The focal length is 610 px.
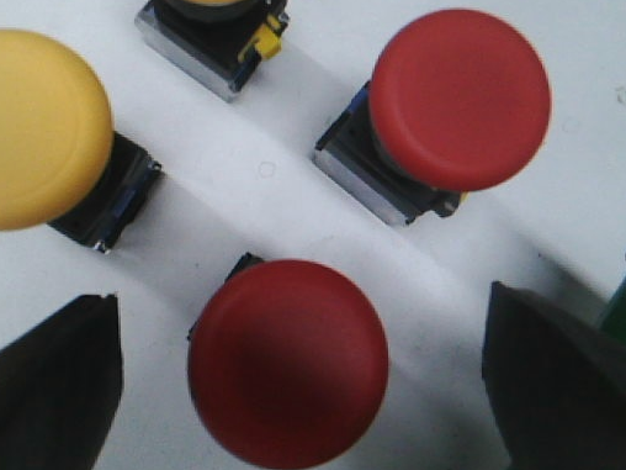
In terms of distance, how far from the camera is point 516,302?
0.350 feet

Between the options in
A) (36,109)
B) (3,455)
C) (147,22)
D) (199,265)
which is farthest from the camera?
(199,265)

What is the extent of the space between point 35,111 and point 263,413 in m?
0.071

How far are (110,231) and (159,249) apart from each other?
25 millimetres

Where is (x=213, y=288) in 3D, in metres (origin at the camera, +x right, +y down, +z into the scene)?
(-0.031, 0.017, 0.192)

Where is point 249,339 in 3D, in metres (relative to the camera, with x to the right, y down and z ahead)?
(-0.012, 0.020, 0.117)

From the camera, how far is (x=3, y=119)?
0.369 ft

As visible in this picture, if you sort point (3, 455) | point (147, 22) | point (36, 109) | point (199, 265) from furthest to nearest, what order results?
point (199, 265)
point (147, 22)
point (36, 109)
point (3, 455)

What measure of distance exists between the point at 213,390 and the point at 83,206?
63 mm

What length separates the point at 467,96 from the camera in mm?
126

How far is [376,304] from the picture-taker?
0.198 metres

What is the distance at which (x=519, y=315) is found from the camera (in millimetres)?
104

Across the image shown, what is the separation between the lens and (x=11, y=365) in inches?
3.29

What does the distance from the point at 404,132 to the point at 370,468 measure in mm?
117

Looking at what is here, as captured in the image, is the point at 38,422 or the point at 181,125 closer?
the point at 38,422

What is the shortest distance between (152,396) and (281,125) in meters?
0.094

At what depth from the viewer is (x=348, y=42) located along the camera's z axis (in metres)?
0.203

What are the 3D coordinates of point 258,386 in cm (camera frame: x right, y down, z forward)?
(-1.0, 2.8, 11.7)

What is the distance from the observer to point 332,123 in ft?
0.657

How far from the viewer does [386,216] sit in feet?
0.628

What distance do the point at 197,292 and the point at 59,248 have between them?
4.4 cm

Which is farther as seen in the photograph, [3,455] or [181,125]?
[181,125]
